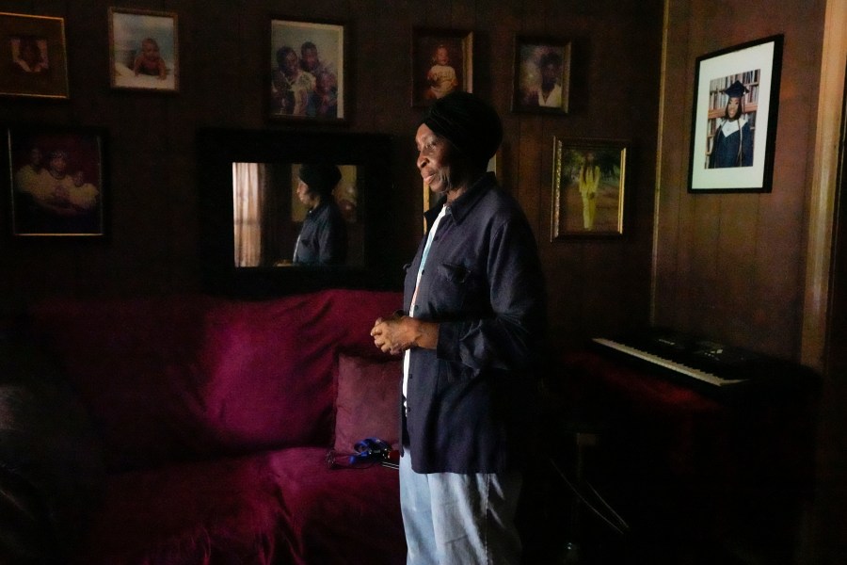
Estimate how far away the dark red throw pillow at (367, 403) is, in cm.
224.2
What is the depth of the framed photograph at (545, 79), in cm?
278.7
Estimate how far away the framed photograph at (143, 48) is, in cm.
234.4
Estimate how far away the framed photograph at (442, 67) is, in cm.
266.8
